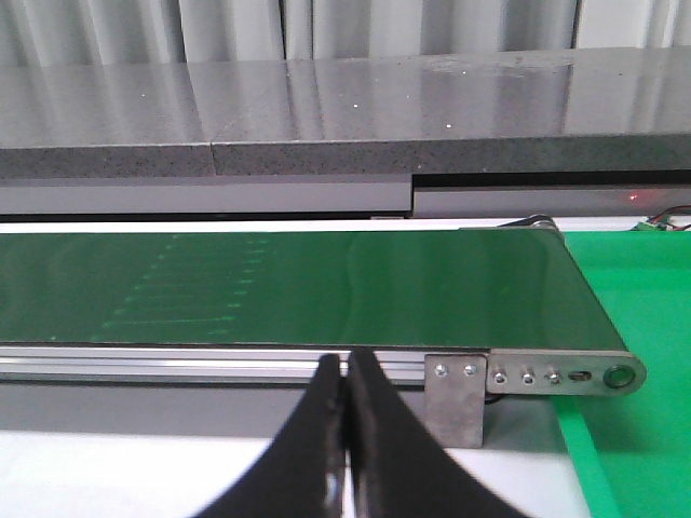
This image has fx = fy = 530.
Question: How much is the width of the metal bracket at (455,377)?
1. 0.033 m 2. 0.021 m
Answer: 1

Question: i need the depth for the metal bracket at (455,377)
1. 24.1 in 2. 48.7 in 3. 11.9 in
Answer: 3

